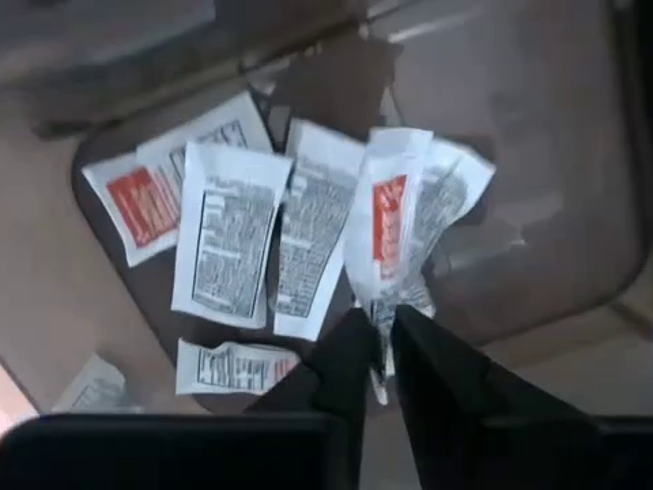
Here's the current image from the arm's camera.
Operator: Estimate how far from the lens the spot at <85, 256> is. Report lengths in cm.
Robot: Roughly 15.5 centimeters from the viewpoint.
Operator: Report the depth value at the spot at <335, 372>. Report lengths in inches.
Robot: Its depth is about 2.7 inches.
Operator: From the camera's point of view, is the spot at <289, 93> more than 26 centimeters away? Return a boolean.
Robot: false
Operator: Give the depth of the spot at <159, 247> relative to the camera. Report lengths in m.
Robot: Maybe 0.138 meters.
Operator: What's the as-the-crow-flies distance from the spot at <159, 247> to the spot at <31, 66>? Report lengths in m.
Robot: ~0.064 meters
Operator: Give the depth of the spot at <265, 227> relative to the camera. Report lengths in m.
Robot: 0.134 meters from the camera.
